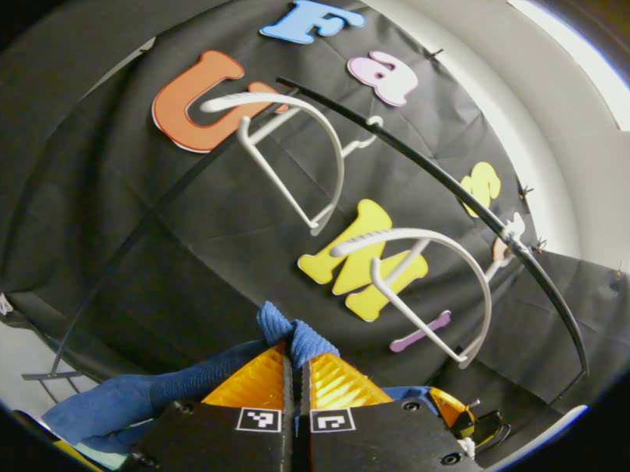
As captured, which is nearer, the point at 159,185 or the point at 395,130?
the point at 159,185

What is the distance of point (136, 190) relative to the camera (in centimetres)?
47.4

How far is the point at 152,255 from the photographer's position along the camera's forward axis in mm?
506

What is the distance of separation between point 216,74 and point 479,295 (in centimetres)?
117.5

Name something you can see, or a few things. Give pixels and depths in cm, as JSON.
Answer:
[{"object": "dark rail", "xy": [463, 198], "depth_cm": 26.3}]

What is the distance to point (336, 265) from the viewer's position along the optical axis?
621 mm

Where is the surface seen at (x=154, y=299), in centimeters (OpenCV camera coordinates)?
(-40.9, 18.9, 52.6)

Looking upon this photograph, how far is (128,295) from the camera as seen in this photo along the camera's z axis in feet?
1.66

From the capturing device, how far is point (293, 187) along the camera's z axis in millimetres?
570

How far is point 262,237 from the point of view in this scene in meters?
0.57

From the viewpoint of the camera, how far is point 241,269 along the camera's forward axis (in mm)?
567

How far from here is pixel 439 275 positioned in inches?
28.17

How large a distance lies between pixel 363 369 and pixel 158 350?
64.4 cm

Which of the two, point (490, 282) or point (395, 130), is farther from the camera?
point (490, 282)

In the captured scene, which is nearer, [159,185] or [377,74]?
[159,185]

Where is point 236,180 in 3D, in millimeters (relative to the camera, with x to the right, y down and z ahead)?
(-178, -144, 533)

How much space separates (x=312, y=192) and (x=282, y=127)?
0.20m

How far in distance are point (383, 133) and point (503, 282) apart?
971 millimetres
